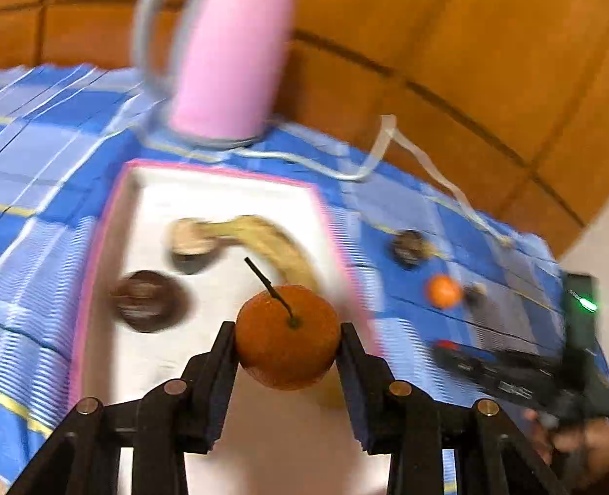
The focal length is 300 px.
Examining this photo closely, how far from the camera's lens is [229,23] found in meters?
0.24

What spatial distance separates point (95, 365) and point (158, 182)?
0.18 metres

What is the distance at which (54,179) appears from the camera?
21.8 centimetres

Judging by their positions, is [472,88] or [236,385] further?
[472,88]

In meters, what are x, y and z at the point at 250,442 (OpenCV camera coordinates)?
(-0.030, 0.114, 0.147)

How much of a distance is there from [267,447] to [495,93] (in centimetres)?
62.7

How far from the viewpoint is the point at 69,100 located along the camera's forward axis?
1.033ft

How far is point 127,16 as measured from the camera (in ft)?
1.18

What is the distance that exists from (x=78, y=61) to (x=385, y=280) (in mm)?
699

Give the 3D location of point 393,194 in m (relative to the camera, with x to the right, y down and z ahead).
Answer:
(0.140, -0.083, 0.455)

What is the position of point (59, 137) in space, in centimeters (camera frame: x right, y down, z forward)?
(-29.4, -13.5, 25.6)

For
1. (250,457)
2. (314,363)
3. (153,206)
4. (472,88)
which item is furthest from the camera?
(472,88)

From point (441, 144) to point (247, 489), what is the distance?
1.953ft

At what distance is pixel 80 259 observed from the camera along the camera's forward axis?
16.0 cm

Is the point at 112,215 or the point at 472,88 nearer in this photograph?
the point at 112,215

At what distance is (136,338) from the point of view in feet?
0.53

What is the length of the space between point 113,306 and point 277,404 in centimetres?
11.9

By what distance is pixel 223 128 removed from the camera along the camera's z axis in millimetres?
327

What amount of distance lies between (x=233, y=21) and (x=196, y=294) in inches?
10.55

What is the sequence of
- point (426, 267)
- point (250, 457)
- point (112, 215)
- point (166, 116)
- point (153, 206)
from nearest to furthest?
point (250, 457)
point (112, 215)
point (153, 206)
point (166, 116)
point (426, 267)

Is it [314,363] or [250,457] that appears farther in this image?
[250,457]

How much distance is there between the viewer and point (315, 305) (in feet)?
0.37

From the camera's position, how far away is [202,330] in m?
0.19
